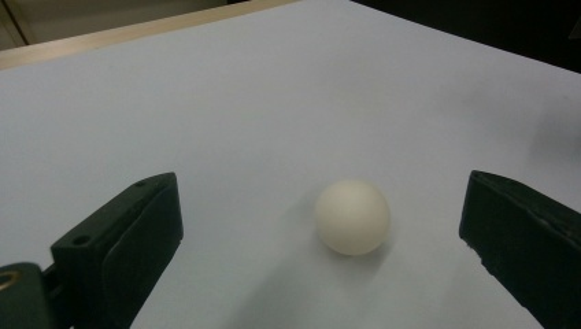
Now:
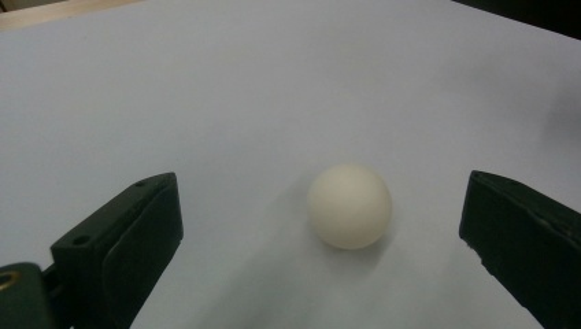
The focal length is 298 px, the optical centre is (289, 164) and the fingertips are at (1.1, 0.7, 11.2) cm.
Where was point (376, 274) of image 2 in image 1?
[377, 279]
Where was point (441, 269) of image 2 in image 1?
[439, 273]
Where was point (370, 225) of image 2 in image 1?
[372, 233]
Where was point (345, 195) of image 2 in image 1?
[349, 206]
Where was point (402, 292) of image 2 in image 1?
[402, 295]
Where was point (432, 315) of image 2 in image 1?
[431, 316]
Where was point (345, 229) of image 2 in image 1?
[349, 236]
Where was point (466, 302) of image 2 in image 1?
[463, 303]
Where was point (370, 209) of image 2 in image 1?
[372, 218]
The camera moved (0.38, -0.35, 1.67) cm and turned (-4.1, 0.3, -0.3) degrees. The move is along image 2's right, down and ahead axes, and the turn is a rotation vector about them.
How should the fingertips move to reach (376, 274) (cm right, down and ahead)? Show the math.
Match in image 1: (377, 279)
Lens distortion: small
Corrected for the turn = (377, 279) rotated by (4.1, -0.3, 0.3) degrees = (373, 255)
Disparity in y = 255 − 274 = -19 px
Pixels from centre = 255 − 164 = 91 px
Depth = (focal length × move down − pixels from centre × move ahead) ÷ disparity = (298 × (-0.35) − 91 × 1.67) ÷ (-19) = (-104.3 − 151.97) ÷ (-19) = -256.27 ÷ (-19) = 13.5 cm
Right of the camera = (x − centre x) × depth ÷ focal length = (376 − 289) × 13.5 ÷ 298 = 3.9 cm
Down from the camera = (y − centre y) × depth ÷ focal length = (274 − 164) × 13.5 ÷ 298 = 5.0 cm
Offset = (right, down, depth) − fingertips = (3.9, 5.0, 13.5) − (1.1, 0.7, 11.2) = (2.8, 4.3, 2.3) cm
Would the fingertips close on that exact spot? no
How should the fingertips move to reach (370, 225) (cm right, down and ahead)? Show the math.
Match in image 1: (372, 233)
Lens distortion: small
Corrected for the turn = (372, 233) rotated by (4.1, -0.3, 0.3) degrees = (369, 211)
Disparity in y = 211 − 225 = -14 px
Pixels from centre = 211 − 164 = 47 px
Depth = (focal length × move down − pixels from centre × move ahead) ÷ disparity = (298 × (-0.35) − 47 × 1.67) ÷ (-14) = (-104.3 − 78.49) ÷ (-14) = -182.79 ÷ (-14) = 13.1 cm
Right of the camera = (x − centre x) × depth ÷ focal length = (370 − 289) × 13.1 ÷ 298 = 3.6 cm
Down from the camera = (y − centre y) × depth ÷ focal length = (225 − 164) × 13.1 ÷ 298 = 2.7 cm
Offset = (right, down, depth) − fingertips = (3.6, 2.7, 13.1) − (1.1, 0.7, 11.2) = (2.5, 2.0, 1.9) cm
Would the fingertips close on that exact spot? no
